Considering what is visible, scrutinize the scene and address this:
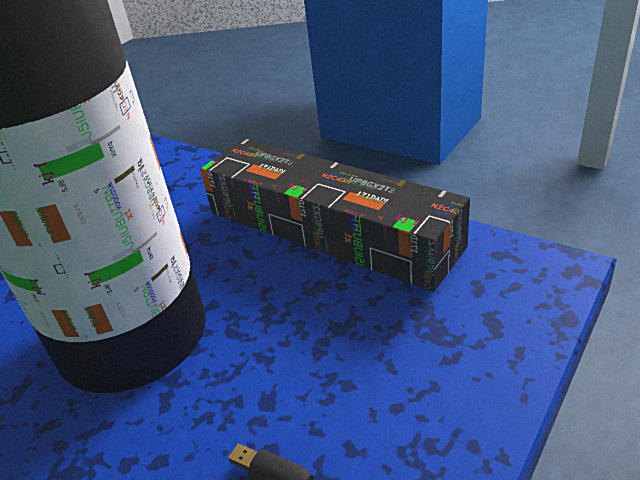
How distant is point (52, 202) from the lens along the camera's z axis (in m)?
0.250

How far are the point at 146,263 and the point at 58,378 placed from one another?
9.9cm

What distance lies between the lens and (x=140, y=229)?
282 mm

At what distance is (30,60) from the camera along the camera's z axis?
0.718 feet

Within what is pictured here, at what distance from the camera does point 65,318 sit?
0.288 m

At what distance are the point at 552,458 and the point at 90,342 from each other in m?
0.879

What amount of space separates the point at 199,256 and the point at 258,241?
0.040m

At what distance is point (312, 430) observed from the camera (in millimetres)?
291

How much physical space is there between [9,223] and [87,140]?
0.050 meters

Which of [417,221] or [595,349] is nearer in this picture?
[417,221]

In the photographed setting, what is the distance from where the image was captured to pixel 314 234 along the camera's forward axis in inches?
15.29

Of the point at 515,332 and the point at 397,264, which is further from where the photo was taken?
the point at 397,264

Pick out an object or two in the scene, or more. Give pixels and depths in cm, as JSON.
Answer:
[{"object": "box", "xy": [341, 210], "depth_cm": 36.3}]

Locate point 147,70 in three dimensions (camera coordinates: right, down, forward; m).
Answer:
(-0.700, -0.688, 2.473)

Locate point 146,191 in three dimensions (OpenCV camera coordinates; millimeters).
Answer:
(-80, -22, 281)

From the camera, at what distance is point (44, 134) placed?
23.4cm

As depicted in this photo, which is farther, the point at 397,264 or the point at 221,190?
the point at 221,190

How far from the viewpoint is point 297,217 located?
38.8cm
